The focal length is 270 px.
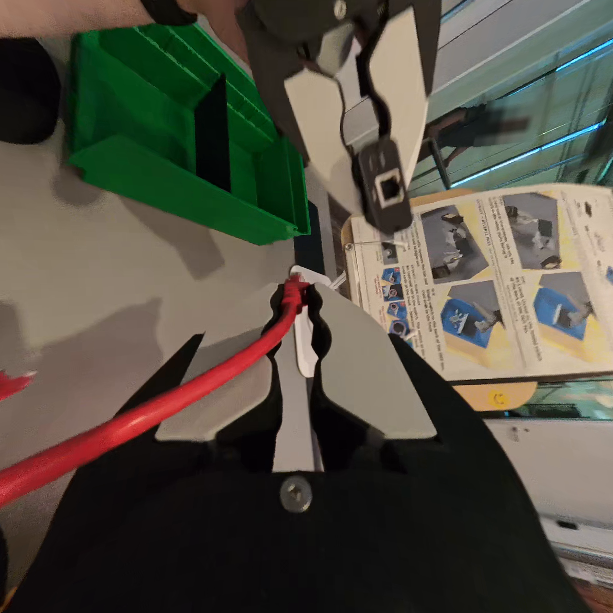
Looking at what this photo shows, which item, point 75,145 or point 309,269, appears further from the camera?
point 309,269

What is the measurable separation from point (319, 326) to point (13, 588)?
30.7cm

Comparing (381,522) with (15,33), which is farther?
(15,33)

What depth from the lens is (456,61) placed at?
2.588 m

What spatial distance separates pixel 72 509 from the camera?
5.1cm

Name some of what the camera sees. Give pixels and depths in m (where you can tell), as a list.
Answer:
- red ethernet cord [185,390]
- switch [384,185]: 0.161 m
- green bin [171,146]: 0.374 m
- grey table [79,277]: 0.263 m
- board [503,277]: 0.408 m

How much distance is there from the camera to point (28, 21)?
177mm

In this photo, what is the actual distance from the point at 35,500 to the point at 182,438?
26.6 centimetres

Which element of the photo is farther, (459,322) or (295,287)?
(459,322)

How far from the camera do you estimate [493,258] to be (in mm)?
416

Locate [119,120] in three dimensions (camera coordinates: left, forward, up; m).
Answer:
(0.226, 0.321, 0.225)

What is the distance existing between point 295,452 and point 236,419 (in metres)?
0.449

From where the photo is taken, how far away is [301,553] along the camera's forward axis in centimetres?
4.4

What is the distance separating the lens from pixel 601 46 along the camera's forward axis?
2941 mm

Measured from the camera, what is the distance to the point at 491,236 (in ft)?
1.385

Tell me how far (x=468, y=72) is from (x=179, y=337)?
3760 mm

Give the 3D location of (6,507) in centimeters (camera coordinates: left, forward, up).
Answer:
(22.3, 20.0, -14.9)

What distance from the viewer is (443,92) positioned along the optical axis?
9.339ft
